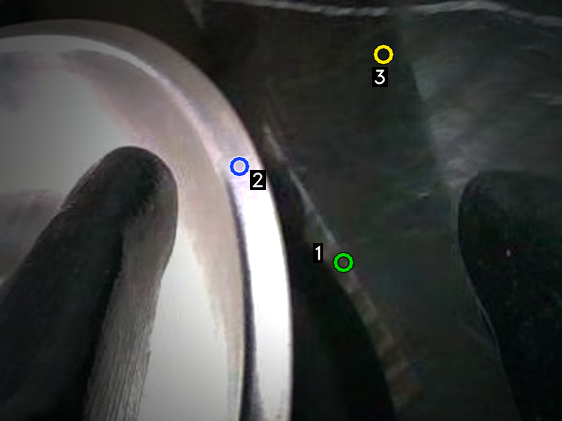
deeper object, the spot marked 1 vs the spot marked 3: the spot marked 3
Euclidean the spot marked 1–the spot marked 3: 2.3 inches
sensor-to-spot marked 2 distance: 4.3 inches
